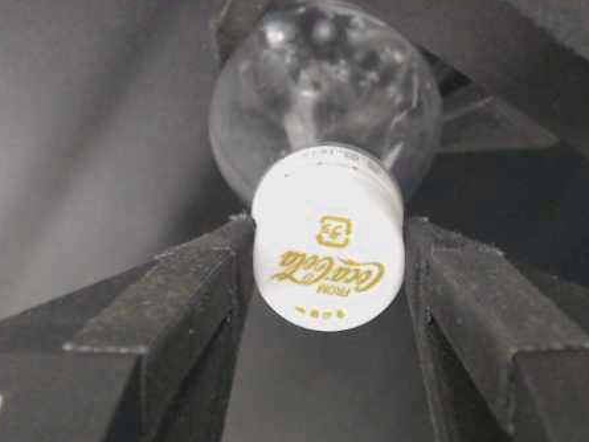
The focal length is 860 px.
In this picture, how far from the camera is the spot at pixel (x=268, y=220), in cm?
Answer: 15.7 cm
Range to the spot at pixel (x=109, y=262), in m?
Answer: 0.385 m
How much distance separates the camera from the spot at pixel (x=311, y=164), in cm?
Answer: 16.5 cm
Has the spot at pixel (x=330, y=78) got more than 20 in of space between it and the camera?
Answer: no
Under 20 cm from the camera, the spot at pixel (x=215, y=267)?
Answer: yes
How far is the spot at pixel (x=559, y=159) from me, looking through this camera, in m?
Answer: 0.363 m
